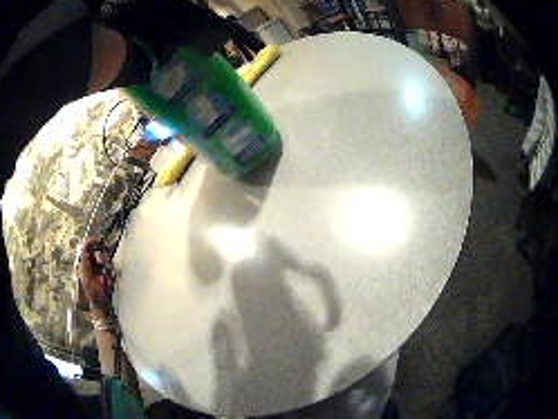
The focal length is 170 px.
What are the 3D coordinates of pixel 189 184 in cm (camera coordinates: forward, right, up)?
(19.7, -11.4, 3.2)

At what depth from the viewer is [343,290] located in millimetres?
66

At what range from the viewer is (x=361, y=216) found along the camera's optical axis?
78mm

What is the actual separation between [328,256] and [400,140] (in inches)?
3.15

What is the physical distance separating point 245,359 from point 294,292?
0.159 feet

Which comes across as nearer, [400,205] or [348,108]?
[400,205]

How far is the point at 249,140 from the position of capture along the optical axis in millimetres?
115

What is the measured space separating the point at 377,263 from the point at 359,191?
0.124 ft

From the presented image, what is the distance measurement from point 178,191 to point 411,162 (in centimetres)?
25.1

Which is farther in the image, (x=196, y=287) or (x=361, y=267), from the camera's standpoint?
(x=196, y=287)

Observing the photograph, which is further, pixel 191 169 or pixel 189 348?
pixel 191 169

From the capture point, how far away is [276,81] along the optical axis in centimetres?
21.4

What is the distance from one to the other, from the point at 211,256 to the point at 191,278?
1.12 inches

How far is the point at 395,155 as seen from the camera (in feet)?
0.267

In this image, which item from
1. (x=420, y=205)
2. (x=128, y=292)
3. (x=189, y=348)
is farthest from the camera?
(x=128, y=292)

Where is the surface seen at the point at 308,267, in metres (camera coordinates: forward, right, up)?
(0.080, 0.014, -0.028)

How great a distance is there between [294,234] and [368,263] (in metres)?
0.041

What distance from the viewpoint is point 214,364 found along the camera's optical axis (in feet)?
0.248

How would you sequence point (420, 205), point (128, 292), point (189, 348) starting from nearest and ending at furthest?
point (420, 205)
point (189, 348)
point (128, 292)

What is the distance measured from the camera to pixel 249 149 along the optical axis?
0.392ft

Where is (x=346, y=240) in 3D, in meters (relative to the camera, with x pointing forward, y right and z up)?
(0.077, 0.032, -0.015)

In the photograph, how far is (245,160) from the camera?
12.4cm

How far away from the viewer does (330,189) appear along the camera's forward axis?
0.308ft
